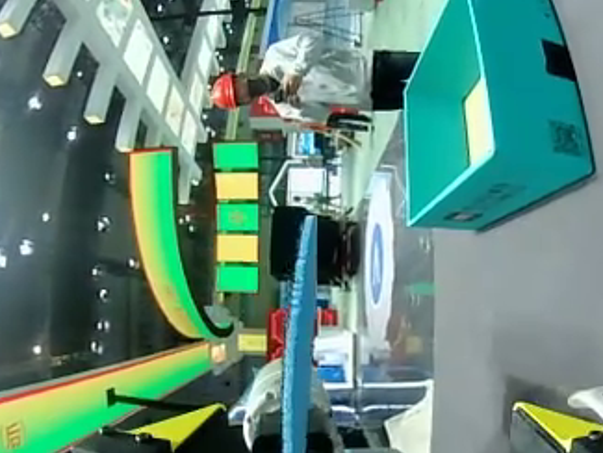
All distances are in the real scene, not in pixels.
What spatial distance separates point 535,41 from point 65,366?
7.286 meters

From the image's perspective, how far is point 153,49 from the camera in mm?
7183

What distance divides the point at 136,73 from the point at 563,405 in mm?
8102

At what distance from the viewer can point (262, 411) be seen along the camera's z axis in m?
0.338

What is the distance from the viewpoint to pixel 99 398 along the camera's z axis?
6.135 metres

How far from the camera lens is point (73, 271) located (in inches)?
234.46

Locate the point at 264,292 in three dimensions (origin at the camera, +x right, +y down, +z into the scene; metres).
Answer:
(-0.770, 1.316, 7.920)

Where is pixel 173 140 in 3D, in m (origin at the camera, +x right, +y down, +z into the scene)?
(-2.775, -1.870, 8.026)

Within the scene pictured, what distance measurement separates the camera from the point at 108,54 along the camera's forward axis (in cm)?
606.1

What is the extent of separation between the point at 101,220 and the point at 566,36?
24.563 feet

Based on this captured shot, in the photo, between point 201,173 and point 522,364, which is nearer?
point 522,364

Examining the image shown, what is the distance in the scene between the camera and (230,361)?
8135 millimetres

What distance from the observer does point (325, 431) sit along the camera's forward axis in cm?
28.6

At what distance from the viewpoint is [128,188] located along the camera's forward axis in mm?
7378

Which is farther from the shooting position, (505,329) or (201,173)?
(201,173)

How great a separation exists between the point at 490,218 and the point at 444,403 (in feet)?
1.599

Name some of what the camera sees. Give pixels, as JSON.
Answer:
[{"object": "insole", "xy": [301, 403]}]
